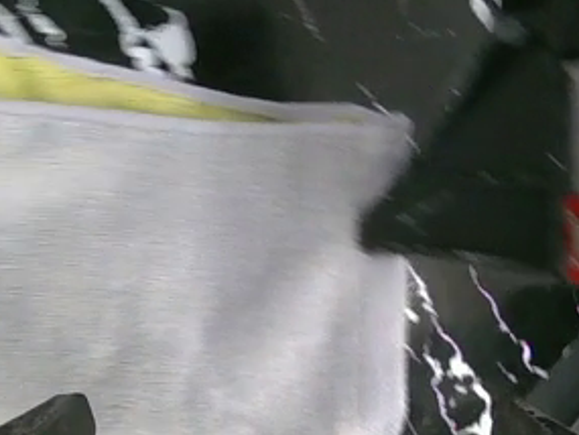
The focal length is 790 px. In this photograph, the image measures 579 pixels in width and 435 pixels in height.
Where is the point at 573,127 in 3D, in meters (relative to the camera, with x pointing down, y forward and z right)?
(-0.020, 0.177, 0.063)

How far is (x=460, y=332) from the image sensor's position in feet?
1.056

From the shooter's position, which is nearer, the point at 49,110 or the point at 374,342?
the point at 49,110

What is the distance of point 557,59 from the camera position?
7.27 inches

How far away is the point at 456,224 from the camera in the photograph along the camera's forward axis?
0.227 metres

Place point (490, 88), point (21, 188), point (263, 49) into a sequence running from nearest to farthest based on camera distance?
1. point (490, 88)
2. point (21, 188)
3. point (263, 49)

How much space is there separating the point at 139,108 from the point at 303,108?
0.205 ft

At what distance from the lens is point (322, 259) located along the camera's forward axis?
0.917ft

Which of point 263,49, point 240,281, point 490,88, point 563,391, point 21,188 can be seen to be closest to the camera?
point 490,88

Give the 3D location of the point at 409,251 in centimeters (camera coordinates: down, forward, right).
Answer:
(1.1, 24.2, 3.7)

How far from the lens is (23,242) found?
250 millimetres

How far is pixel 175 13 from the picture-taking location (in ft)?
0.935

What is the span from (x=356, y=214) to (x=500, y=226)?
7.2cm

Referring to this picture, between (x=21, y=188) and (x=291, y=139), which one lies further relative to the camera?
(x=291, y=139)

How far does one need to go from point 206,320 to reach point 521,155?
0.119m

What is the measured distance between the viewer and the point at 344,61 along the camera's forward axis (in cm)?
31.2

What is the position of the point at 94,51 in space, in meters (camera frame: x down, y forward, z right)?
(-0.054, 0.271, -0.064)

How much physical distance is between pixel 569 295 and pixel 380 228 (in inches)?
5.64

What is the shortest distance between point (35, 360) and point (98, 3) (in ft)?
0.392

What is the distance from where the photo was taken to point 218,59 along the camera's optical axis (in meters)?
0.290

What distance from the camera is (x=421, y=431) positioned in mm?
308

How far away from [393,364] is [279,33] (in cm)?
12.8

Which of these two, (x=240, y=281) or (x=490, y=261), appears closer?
(x=490, y=261)
